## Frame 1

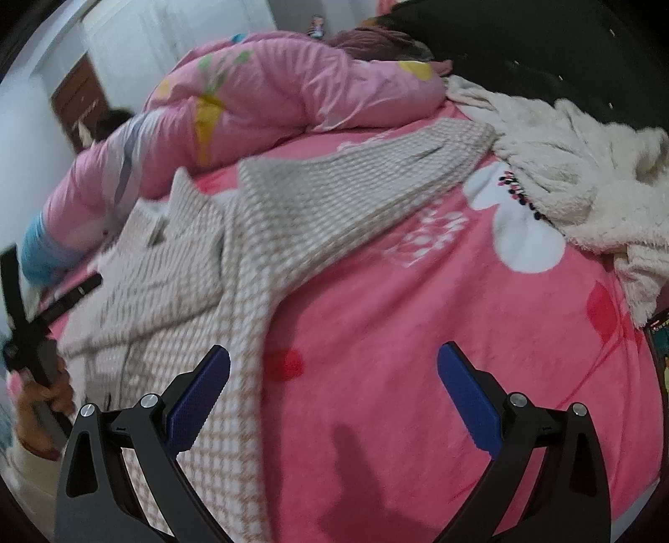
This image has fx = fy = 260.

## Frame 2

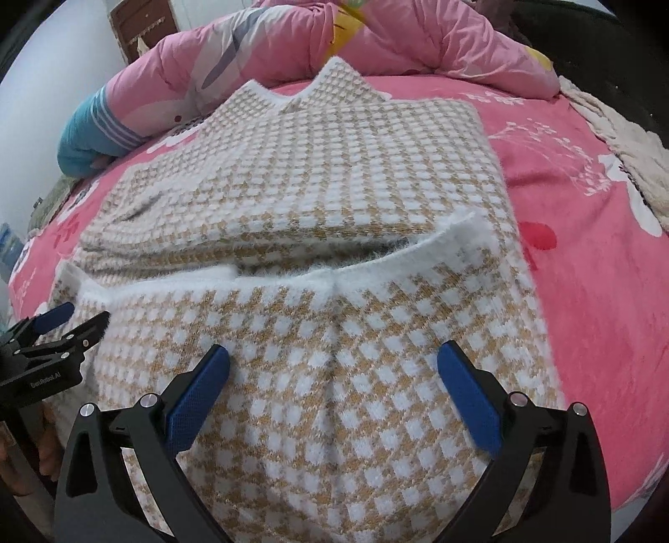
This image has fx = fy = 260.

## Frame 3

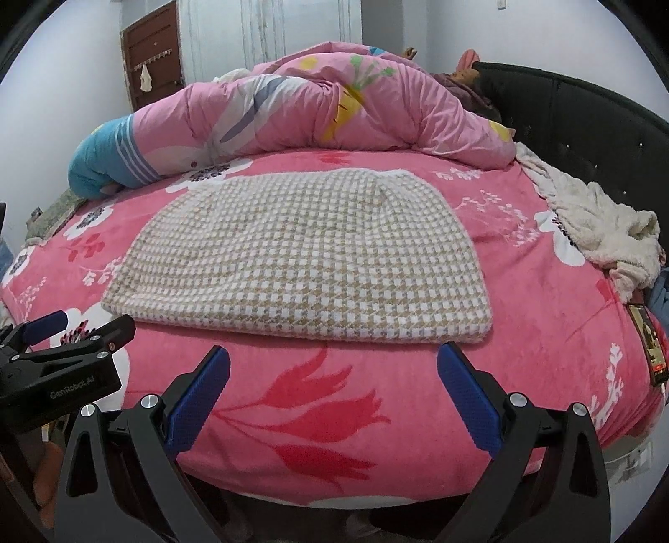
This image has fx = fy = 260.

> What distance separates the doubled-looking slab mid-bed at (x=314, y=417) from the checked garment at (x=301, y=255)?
Roughly 6.1 in
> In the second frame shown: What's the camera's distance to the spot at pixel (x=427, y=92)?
Roughly 12.6 in
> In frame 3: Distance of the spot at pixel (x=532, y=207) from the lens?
Roughly 16.6 in
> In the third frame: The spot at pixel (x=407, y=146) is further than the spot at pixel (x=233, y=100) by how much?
Roughly 5.6 in
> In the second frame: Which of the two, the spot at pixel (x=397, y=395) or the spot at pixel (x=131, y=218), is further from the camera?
The spot at pixel (x=131, y=218)
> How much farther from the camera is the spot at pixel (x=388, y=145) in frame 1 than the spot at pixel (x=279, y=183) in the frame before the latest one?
8.2 in
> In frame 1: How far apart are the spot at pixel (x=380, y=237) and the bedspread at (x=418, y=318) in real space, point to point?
Roughly 3.7 in
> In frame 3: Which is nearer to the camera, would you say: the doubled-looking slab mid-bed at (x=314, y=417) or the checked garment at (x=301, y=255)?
The doubled-looking slab mid-bed
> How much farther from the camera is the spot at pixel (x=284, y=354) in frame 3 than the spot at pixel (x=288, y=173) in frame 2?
2.5 in
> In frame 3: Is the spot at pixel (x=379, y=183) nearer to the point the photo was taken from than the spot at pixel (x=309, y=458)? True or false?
False
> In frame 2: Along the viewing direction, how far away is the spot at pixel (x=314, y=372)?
Roughly 3.9 in
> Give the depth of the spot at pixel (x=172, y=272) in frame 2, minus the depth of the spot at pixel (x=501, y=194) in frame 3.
-12.2 in
